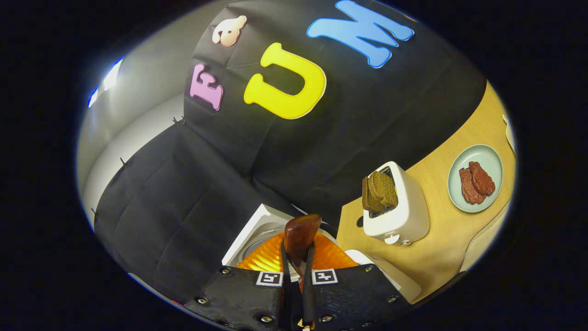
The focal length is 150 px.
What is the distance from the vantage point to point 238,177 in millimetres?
734

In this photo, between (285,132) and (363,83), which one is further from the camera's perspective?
(285,132)

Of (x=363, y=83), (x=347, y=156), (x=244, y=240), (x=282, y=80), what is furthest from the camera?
(x=347, y=156)

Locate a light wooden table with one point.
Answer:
[441,239]

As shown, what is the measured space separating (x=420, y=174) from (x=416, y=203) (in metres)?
0.21

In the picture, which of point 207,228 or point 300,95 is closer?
point 300,95

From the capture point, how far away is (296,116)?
50.8 centimetres

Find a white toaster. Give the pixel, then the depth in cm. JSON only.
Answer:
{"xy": [397, 209], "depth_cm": 23.3}

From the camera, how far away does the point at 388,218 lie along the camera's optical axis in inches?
9.52

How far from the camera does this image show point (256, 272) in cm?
6.3

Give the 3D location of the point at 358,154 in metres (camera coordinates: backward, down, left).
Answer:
(-0.520, -0.057, -0.236)

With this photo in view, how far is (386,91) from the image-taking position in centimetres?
33.6

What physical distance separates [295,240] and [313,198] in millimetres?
636

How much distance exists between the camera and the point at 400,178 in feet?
0.90

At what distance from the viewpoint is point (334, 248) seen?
0.321ft

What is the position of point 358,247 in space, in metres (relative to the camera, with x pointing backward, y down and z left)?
(-0.418, 0.318, -0.220)

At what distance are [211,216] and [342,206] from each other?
0.81 metres

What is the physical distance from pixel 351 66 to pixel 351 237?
2.225 ft

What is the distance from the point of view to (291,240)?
9.5cm
